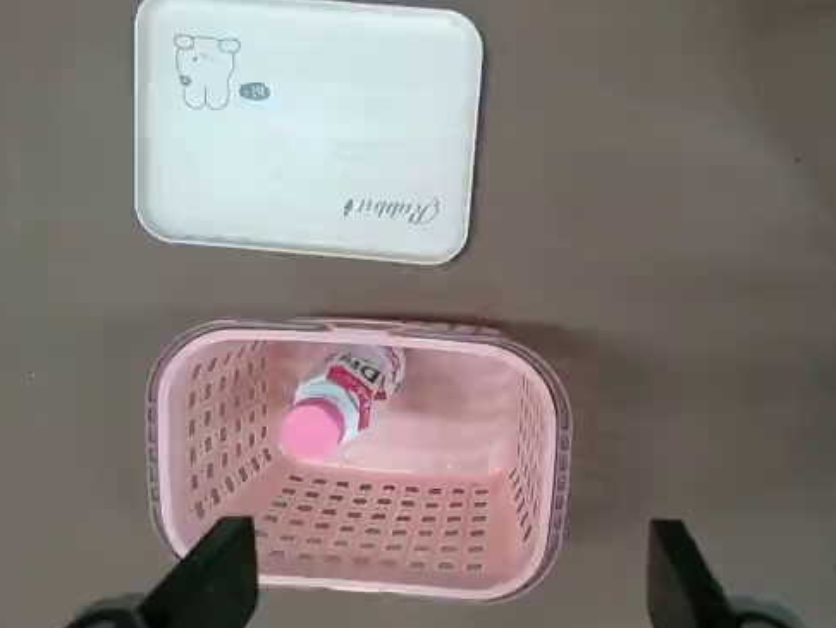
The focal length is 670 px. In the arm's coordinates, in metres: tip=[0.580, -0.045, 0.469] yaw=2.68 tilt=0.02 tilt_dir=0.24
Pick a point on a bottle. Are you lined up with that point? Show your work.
Bottle: at (334, 406)
Where the gripper would land: (499, 296)
Offset right in the picture ≈ -0.107 m
Offset up in the picture ≈ -0.053 m
Picture right, in the arm's axes = (cos(yaw), sin(yaw)) = (cos(2.68), sin(2.68)) = (-0.895, 0.445)
Picture up, in the arm's axes = (-sin(yaw), cos(yaw)) = (-0.445, -0.895)
Move = offset right · picture right + offset up · picture up = -0.107 · (-0.895, 0.445) + (-0.053) · (-0.445, -0.895) = (0.119, 0.000) m
Goal = tip + move = (0.580, -0.045) + (0.119, 0.000) = (0.699, -0.045) m
Distance to move = √(0.119² + 0.000²) = 0.119 m
Lined up (within 0.02 m)? 0.119 ≥ 0.02, so no
